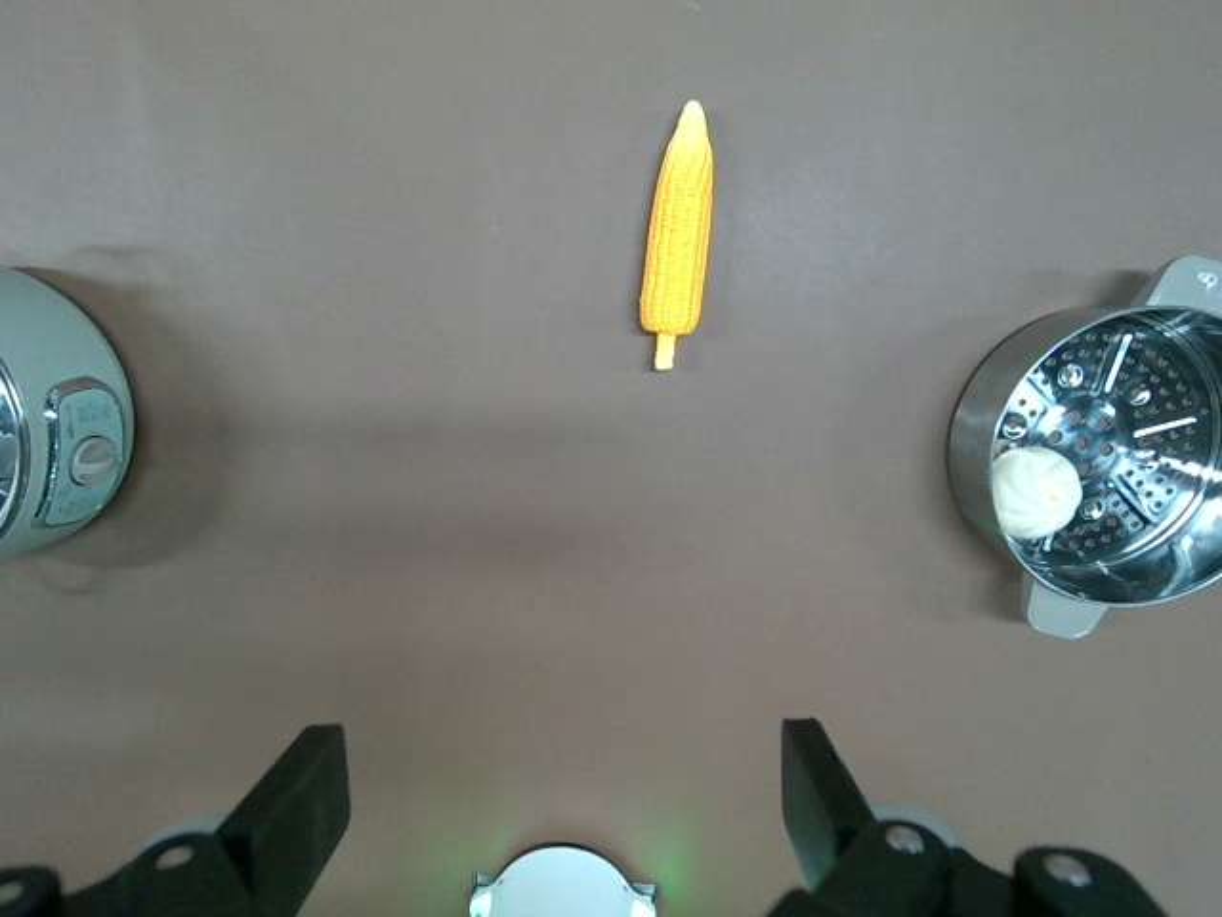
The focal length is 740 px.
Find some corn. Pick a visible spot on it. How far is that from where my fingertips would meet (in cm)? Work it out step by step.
Where the fingertips would meet: pixel (567, 730), depth ≈ 16.4 cm
Corn: pixel (676, 253), depth ≈ 57.9 cm
Forward = object depth − fingertip depth = 57.9 − 16.4 = 41.5 cm
Right of the fingertips ≈ 5.9 cm
Down from the fingertips ≈ -22.3 cm
Straight-line distance = √(forward² + right² + down²) = √(41.5² + 5.9² + (-22.3)²) = 47.5 cm
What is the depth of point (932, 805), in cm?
71.0
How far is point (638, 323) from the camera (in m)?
0.629
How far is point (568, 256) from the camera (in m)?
0.620
